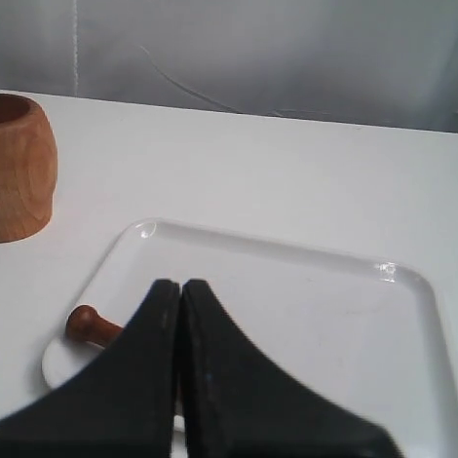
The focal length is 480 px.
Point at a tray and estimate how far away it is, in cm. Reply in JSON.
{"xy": [351, 324], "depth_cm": 36.6}
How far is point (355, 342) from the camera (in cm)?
35.1
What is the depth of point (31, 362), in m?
0.330
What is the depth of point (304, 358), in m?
0.338
